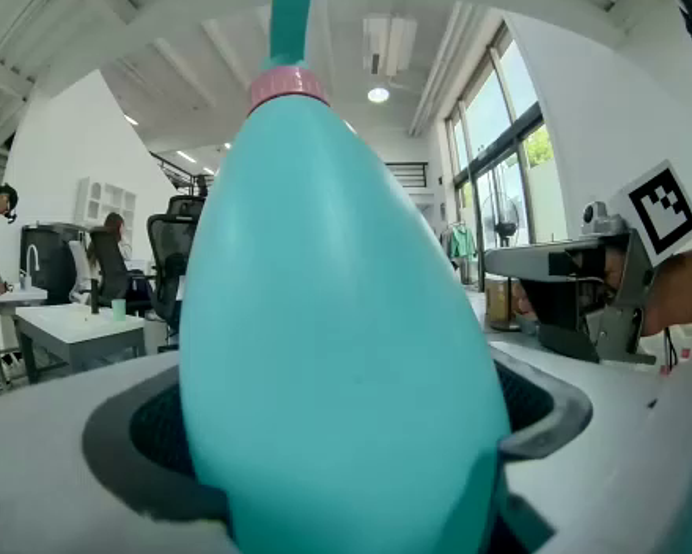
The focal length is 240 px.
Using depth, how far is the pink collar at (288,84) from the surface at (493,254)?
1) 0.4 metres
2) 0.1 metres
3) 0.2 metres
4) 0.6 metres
3

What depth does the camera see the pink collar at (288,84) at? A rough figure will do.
0.1 metres.

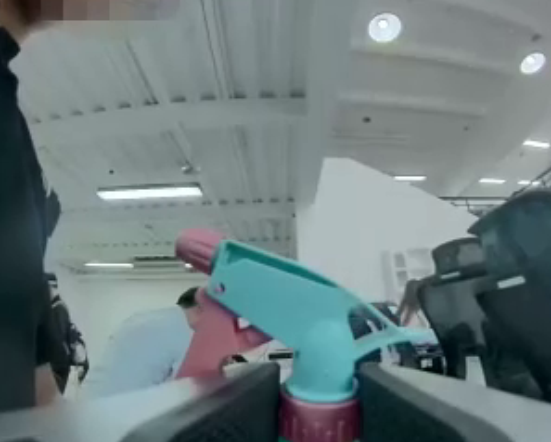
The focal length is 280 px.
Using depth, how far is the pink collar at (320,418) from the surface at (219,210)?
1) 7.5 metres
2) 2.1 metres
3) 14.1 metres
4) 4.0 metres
4

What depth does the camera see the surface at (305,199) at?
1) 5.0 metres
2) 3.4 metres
2

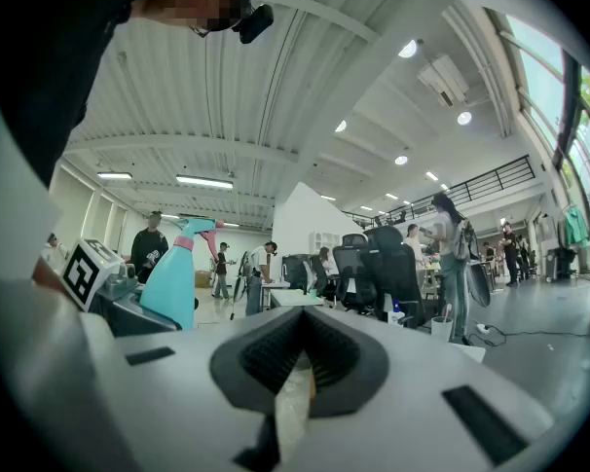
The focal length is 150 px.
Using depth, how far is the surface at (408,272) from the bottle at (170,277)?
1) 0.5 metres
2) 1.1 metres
2

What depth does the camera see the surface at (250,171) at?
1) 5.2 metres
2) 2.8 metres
2

